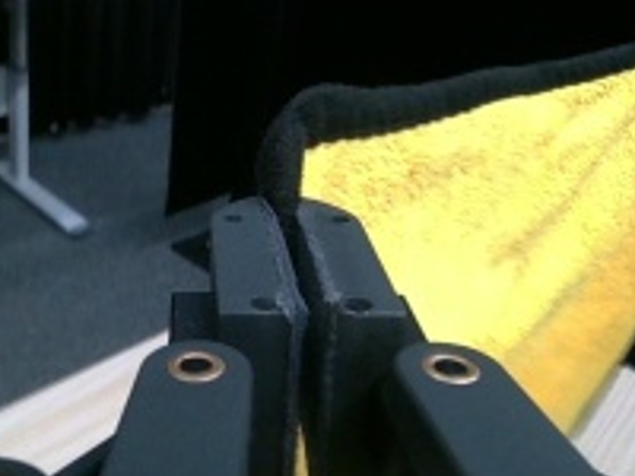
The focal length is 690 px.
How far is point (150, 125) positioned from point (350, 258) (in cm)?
292.9

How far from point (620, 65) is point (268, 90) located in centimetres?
151.7

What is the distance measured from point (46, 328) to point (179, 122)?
25.06 inches

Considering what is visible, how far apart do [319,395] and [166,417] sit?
24 millimetres

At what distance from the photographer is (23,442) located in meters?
0.438

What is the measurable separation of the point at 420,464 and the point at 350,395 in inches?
0.61

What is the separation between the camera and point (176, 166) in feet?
6.132

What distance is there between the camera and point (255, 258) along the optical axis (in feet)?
0.303

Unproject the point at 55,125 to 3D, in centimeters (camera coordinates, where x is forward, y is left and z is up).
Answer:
(262.8, 104.9, 45.1)

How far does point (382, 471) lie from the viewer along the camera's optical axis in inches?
3.22

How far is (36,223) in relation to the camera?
6.584 feet

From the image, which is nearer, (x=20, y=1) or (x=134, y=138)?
(x=20, y=1)

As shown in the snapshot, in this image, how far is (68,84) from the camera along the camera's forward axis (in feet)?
8.514

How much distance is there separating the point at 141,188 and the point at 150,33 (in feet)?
2.718

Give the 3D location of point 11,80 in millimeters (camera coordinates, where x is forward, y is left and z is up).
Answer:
(2018, 953, 489)

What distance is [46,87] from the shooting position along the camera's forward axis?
252.8 cm

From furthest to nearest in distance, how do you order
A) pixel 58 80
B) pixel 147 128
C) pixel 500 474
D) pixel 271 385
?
pixel 147 128 → pixel 58 80 → pixel 271 385 → pixel 500 474

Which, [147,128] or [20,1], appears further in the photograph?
[147,128]

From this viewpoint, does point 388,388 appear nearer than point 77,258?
Yes

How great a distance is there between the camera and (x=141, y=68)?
284.2cm

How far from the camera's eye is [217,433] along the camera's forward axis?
0.062 meters

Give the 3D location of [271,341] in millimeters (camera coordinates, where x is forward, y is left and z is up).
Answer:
(81, 6, -12)

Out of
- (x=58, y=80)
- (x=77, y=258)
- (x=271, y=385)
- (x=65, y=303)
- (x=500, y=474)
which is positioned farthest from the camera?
(x=58, y=80)
